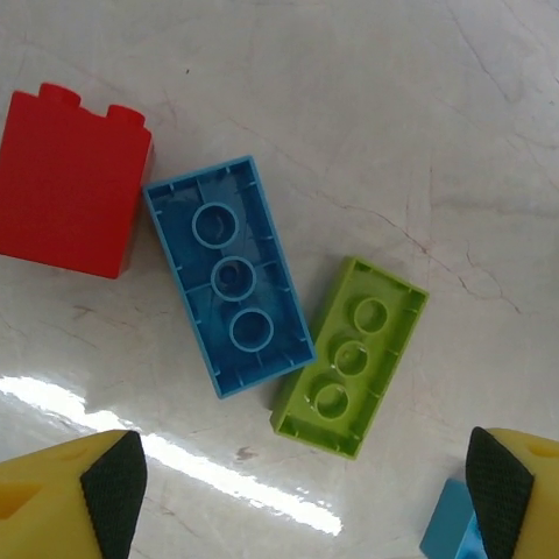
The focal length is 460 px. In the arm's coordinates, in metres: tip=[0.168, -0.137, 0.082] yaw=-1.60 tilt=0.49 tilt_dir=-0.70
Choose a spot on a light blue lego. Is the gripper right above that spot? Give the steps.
Light blue lego: at (452, 535)
Going straight down, the gripper lands at: (258, 390)
Gap right in the picture ≈ 0.076 m
Gap up in the picture ≈ -0.067 m
Picture right, in the arm's axes = (cos(yaw), sin(yaw)) = (cos(-1.60), sin(-1.60)) = (-0.029, -1.000)
Picture up, in the arm's axes = (-sin(yaw), cos(yaw)) = (1.000, -0.029)
Move = gap right × picture right + gap up × picture up = 0.076 × (-0.029, -1.000) + (-0.067) × (1.000, -0.029) = (-0.069, -0.074) m
Target = tip + move = (0.168, -0.137) + (-0.069, -0.074) = (0.099, -0.211) m
Length of the move = √((-0.069)² + (-0.074)²) = 0.101 m
Lined up (within 0.02 m)? 0.101 ≥ 0.02, so no
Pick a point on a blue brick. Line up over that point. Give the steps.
Blue brick: at (211, 212)
Going straight down, the gripper lands at: (258, 390)
Gap right in the picture ≈ -0.012 m
Gap up in the picture ≈ 0.052 m
Picture right, in the arm's axes = (cos(yaw), sin(yaw)) = (cos(-1.60), sin(-1.60)) = (-0.029, -1.000)
Picture up, in the arm's axes = (-sin(yaw), cos(yaw)) = (1.000, -0.029)
Move = gap right × picture right + gap up × picture up = -0.012 × (-0.029, -1.000) + 0.052 × (1.000, -0.029) = (0.052, 0.010) m
Target = tip + move = (0.168, -0.137) + (0.052, 0.010) = (0.220, -0.127) m
Length of the move = √(0.052² + 0.010²) = 0.053 m
Lined up to begin with (within 0.02 m)? 0.053 ≥ 0.02, so no
